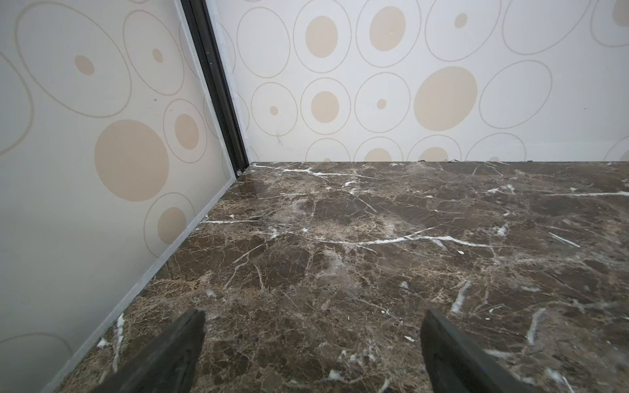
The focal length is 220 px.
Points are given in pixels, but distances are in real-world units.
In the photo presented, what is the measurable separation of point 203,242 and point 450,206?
354 millimetres

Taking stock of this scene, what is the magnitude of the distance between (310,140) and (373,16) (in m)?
0.233

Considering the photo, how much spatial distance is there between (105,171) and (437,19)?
0.522 m

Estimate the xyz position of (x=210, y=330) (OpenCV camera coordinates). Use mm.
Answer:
(-96, 120, 211)

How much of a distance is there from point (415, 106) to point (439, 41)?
0.327ft

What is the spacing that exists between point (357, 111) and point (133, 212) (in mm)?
412

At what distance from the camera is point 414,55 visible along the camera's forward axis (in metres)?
0.384

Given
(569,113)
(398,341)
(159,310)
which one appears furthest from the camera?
(569,113)

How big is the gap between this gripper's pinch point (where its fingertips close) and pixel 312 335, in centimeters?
12.3

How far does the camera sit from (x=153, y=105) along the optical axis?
336mm

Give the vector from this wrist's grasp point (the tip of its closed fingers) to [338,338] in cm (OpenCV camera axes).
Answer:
(2.5, 6.6, 10.0)

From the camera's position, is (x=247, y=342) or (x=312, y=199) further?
(x=312, y=199)

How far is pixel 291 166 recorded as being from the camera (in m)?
0.469

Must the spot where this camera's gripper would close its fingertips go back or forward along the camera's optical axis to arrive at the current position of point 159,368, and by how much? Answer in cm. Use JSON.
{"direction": "back", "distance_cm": 2.7}

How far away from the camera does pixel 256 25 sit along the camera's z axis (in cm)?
40.3

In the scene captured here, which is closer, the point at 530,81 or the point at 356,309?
the point at 356,309

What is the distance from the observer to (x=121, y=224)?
290 mm

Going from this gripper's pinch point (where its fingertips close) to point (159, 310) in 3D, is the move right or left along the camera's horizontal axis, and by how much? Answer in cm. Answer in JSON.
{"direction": "left", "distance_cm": 16.1}

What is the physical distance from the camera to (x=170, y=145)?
366 millimetres

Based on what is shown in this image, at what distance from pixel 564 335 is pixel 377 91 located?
0.390 m

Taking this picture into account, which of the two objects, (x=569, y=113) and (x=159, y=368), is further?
(x=569, y=113)

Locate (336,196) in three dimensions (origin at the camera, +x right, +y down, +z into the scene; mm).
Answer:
(42, 0, 365)

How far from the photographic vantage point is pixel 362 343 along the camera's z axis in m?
0.189

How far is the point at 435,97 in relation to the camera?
1.347ft

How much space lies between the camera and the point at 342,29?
383 mm

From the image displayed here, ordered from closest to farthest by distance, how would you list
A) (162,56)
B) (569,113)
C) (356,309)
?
(356,309)
(162,56)
(569,113)

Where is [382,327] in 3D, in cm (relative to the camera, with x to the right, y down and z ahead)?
(6.4, 11.0, 19.8)
